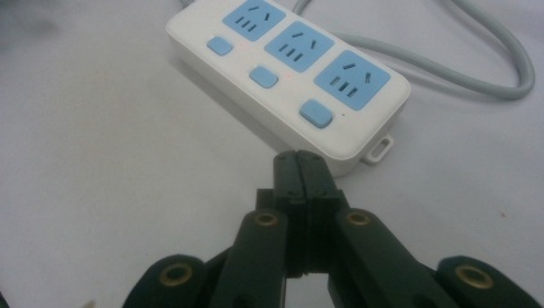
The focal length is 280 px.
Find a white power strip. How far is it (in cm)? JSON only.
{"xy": [323, 95], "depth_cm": 16.4}
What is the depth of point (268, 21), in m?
0.193
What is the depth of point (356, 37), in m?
0.198
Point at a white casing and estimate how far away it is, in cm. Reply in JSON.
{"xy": [347, 139], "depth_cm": 15.1}
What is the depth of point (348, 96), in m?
0.162
